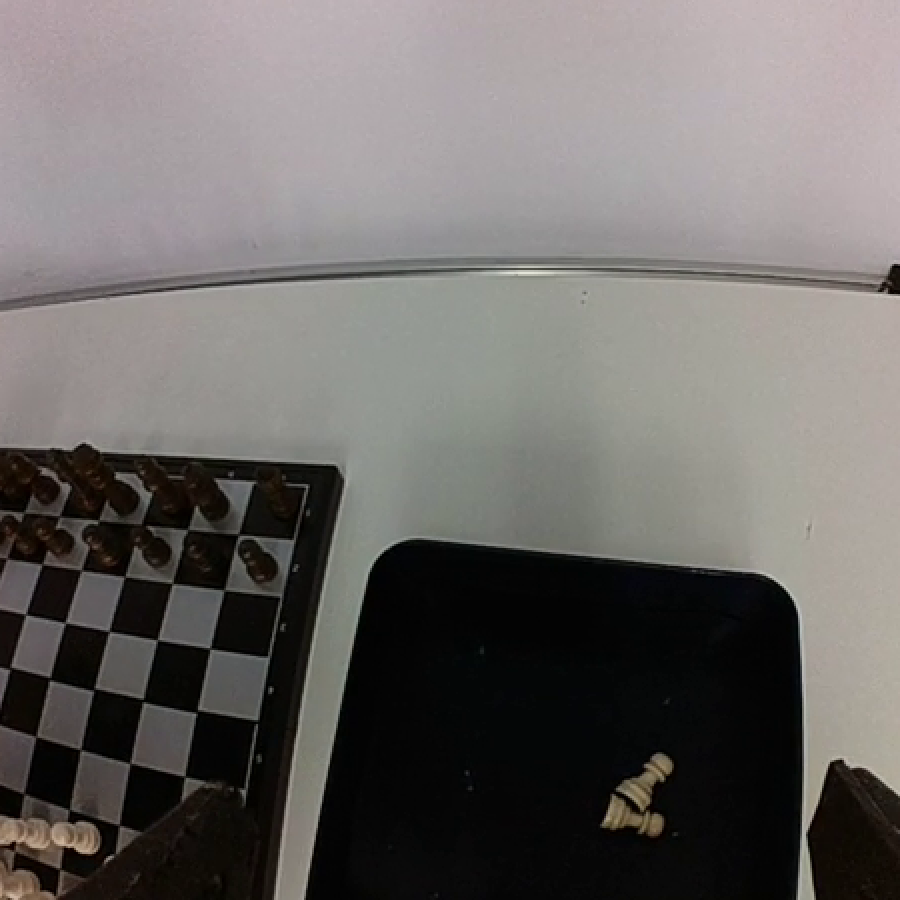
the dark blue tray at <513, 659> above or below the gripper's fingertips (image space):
above
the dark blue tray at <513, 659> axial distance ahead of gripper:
188 mm
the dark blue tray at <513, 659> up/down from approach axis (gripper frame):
132 mm down
